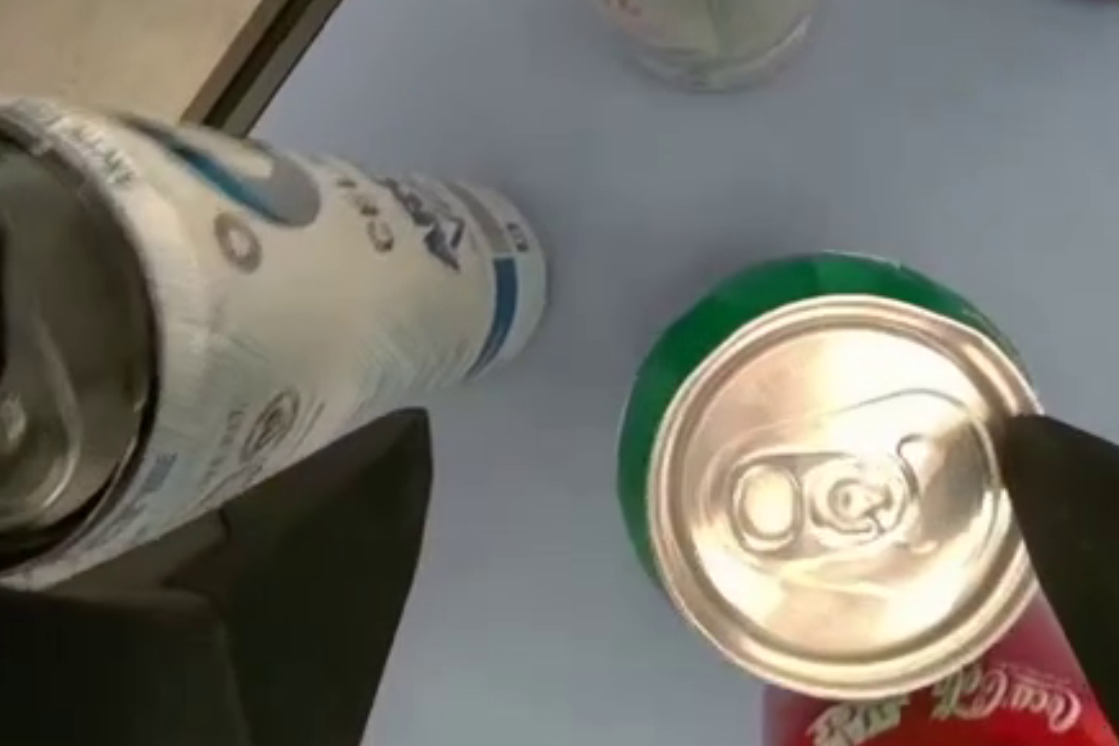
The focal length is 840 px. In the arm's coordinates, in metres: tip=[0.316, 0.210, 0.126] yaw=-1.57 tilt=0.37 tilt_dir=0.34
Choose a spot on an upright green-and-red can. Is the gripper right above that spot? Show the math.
Upright green-and-red can: pixel (847, 495)
Going straight down, the gripper lands at: (745, 445)
Error right in the picture ≈ 0.014 m
Error up in the picture ≈ -0.007 m
Picture right, in the arm's axes = (cos(yaw), sin(yaw)) = (cos(-1.57), sin(-1.57)) = (0.001, -1.000)
Picture up, in the arm's axes = (-sin(yaw), cos(yaw)) = (1.000, 0.001)
Move = error right × picture right + error up × picture up = 0.014 × (0.001, -1.000) + (-0.007) × (1.000, 0.001) = (-0.007, -0.014) m
Goal = tip + move = (0.316, 0.210) + (-0.007, -0.014) = (0.309, 0.196) m
Length of the move = √((-0.007)² + (-0.014)²) = 0.016 m
Lined up (within 0.02 m)? 0.016 < 0.02, so yes
